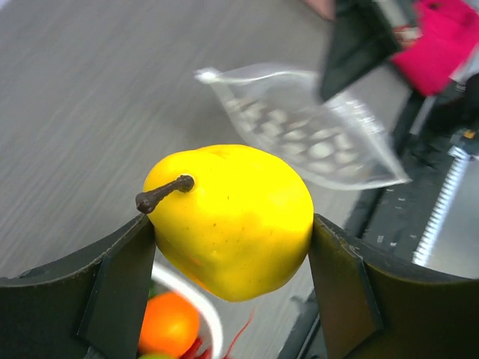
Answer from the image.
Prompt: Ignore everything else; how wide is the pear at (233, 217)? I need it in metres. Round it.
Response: 0.08 metres

